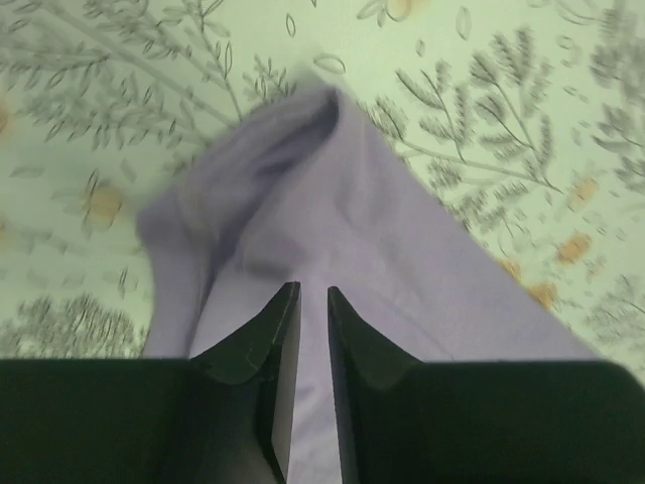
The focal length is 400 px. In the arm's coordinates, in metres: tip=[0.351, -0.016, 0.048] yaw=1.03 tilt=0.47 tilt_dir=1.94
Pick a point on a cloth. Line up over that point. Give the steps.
Cloth: pixel (305, 199)
Where the gripper would land: (295, 261)
Gap right in the image ≈ 0.005 m
Gap up in the image ≈ 0.029 m
Image right, in the arm's axes = (cos(yaw), sin(yaw)) = (cos(1.03), sin(1.03)) = (0.515, 0.857)
Image up, in the arm's axes = (-sin(yaw), cos(yaw)) = (-0.857, 0.515)
Move = gap right × image right + gap up × image up = 0.005 × (0.515, 0.857) + 0.029 × (-0.857, 0.515) = (-0.022, 0.019) m
New position = tip + move = (0.351, -0.016) + (-0.022, 0.019) = (0.329, 0.003) m
Length of the move = √((-0.022)² + 0.019²) = 0.029 m
Lined up to begin with (within 0.02 m)? 0.029 ≥ 0.02, so no
